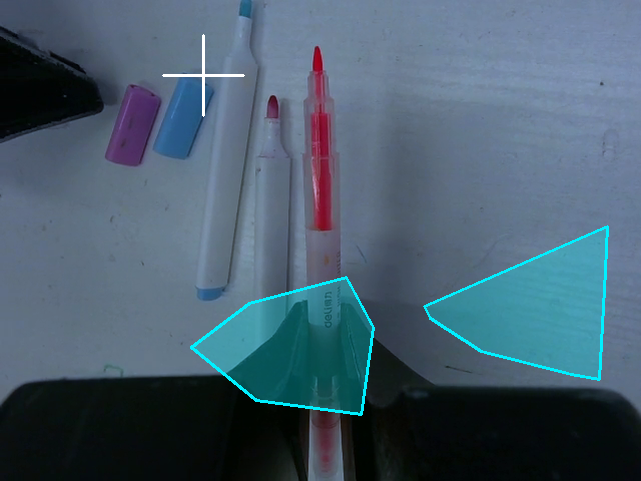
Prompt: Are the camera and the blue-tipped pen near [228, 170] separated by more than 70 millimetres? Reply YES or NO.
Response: YES.

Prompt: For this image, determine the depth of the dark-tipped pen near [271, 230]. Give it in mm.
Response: 145 millimetres.

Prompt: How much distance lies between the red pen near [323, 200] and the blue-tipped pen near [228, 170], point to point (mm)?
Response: 57 millimetres.

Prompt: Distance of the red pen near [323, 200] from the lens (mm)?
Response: 104 millimetres.

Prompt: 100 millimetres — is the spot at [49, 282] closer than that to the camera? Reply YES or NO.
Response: NO.

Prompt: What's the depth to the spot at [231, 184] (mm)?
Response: 147 millimetres.

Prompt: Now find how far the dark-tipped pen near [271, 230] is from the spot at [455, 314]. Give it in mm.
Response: 72 millimetres.

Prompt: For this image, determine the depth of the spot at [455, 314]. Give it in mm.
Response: 140 millimetres.

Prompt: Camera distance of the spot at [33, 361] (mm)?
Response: 217 millimetres.

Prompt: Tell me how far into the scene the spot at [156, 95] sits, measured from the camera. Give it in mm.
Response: 153 millimetres.

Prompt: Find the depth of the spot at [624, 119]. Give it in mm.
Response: 111 millimetres.

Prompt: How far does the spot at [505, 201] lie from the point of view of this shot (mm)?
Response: 126 millimetres.

